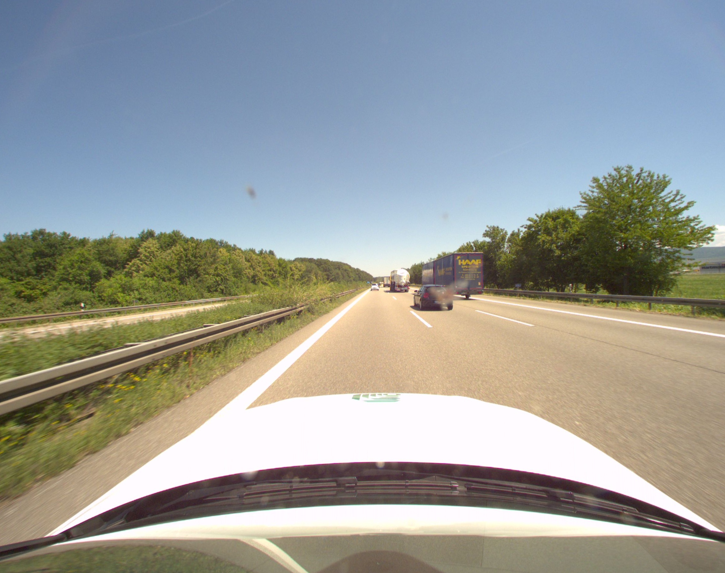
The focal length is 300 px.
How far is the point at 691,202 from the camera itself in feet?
62.4

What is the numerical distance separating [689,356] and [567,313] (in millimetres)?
8700

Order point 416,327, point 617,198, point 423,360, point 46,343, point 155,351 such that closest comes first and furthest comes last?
point 46,343 < point 155,351 < point 423,360 < point 416,327 < point 617,198

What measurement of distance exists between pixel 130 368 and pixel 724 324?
1582 cm

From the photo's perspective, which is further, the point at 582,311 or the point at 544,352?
the point at 582,311

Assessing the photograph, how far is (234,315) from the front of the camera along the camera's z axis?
797 cm

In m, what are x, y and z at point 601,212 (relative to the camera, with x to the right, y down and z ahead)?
(18.10, -5.54, 21.90)

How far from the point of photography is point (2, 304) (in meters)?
21.8

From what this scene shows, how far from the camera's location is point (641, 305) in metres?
17.2

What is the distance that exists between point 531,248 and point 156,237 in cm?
6916

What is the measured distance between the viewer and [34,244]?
68.0 metres

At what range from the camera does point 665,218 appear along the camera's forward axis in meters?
19.9

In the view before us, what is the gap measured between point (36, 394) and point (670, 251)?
28731 mm

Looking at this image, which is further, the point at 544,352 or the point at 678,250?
the point at 678,250

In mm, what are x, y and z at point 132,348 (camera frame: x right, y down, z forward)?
(-3376, 894, 4552)

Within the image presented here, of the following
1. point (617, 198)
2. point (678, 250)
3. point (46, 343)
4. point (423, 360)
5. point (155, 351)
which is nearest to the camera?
point (46, 343)

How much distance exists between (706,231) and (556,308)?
11685mm

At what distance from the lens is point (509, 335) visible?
27.0ft

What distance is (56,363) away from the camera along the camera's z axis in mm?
3343

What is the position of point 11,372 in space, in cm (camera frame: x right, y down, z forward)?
(-332, 80, 297)

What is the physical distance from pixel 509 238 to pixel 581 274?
18074mm

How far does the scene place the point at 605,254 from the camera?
22.3 m

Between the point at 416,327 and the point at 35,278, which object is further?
the point at 35,278
